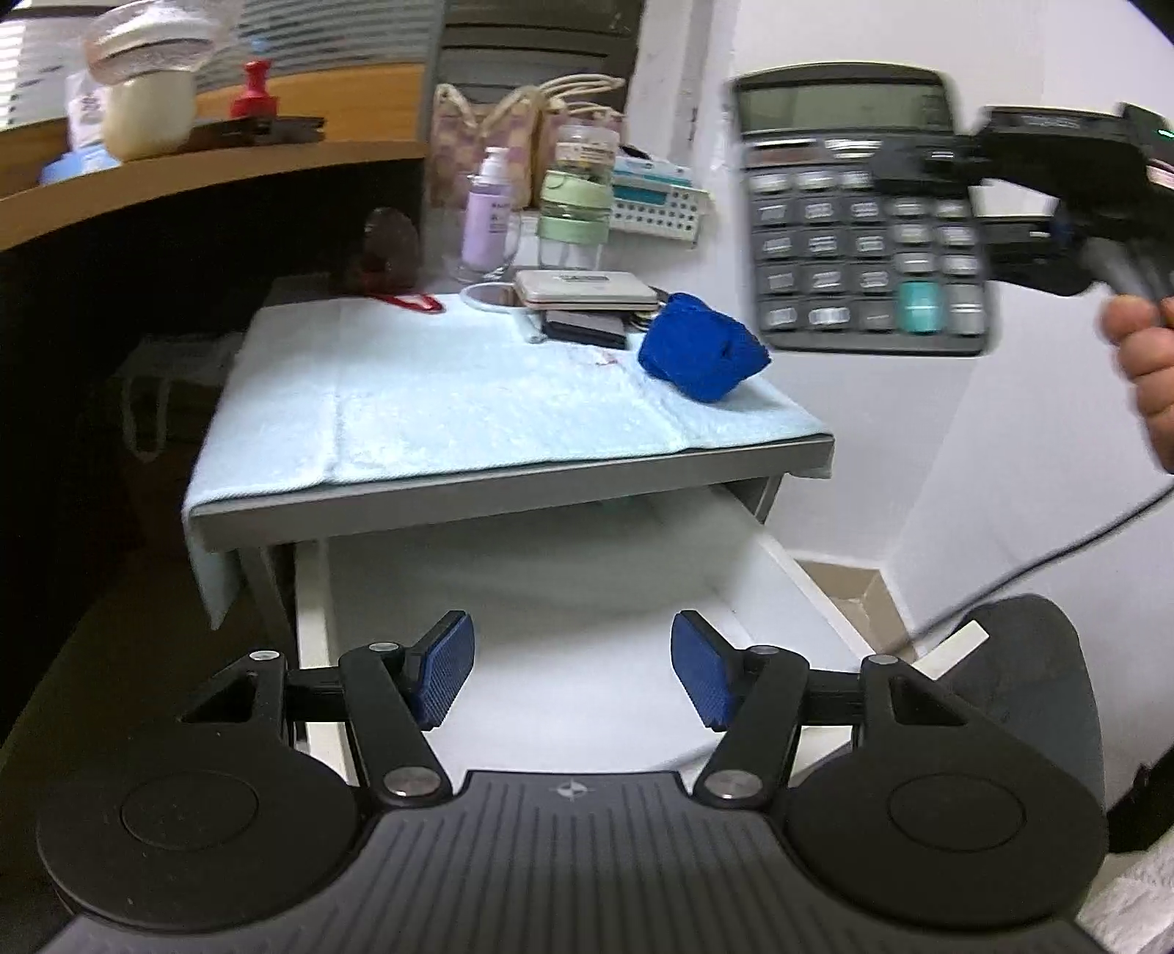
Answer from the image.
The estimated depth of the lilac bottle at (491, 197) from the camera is 50.7 centimetres.
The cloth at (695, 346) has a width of 7.4 centimetres.
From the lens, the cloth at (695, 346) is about 34.3 centimetres away.
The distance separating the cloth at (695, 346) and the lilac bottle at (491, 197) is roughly 31.6 centimetres.
